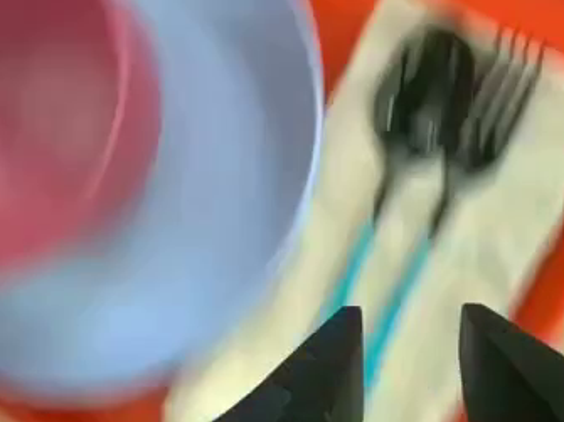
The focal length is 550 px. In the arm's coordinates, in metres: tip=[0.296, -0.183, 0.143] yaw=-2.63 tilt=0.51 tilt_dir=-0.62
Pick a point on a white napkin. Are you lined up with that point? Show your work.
White napkin: pixel (502, 229)
Spot straight below the gripper: (448, 306)
Error right in the image: about 0.025 m
Error up in the image: about 0.034 m
Image right, in the arm's axes = (cos(yaw), sin(yaw)) = (cos(-2.63), sin(-2.63)) = (-0.872, -0.490)
Image up, in the arm's axes = (-sin(yaw), cos(yaw)) = (0.490, -0.872)
Move = error right * image right + error up * image up = 0.025 * (-0.872, -0.490) + 0.034 * (0.490, -0.872) = (-0.005, -0.042) m
Goal = tip + move = (0.296, -0.183) + (-0.005, -0.042) = (0.291, -0.225) m
Length of the move = sqrt((-0.005)^2 + (-0.042)^2) = 0.042 m
Lined up (within 0.02 m)? 0.042 >= 0.02, so no
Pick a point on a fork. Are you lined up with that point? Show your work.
Fork: pixel (505, 86)
Spot straight below the gripper: (448, 306)
Error right in the image: about 0.028 m
Error up in the image: about 0.098 m
Image right, in the arm's axes = (cos(yaw), sin(yaw)) = (cos(-2.63), sin(-2.63)) = (-0.872, -0.490)
Image up, in the arm's axes = (-sin(yaw), cos(yaw)) = (0.490, -0.872)
Move = error right * image right + error up * image up = 0.028 * (-0.872, -0.490) + 0.098 * (0.490, -0.872) = (0.024, -0.099) m
Goal = tip + move = (0.296, -0.183) + (0.024, -0.099) = (0.320, -0.282) m
Length of the move = sqrt(0.024^2 + (-0.099)^2) = 0.102 m
Lined up (within 0.02 m)? 0.102 >= 0.02, so no
